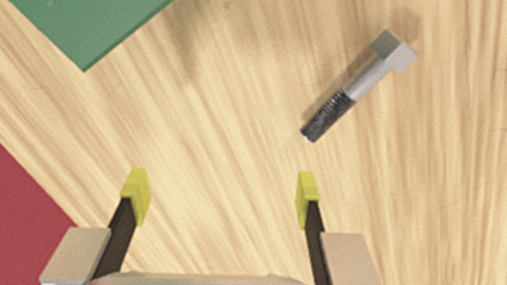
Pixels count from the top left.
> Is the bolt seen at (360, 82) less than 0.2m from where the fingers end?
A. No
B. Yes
B. Yes
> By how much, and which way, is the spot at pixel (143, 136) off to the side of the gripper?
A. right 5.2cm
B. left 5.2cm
B. left 5.2cm
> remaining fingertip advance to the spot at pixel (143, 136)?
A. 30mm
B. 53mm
B. 53mm
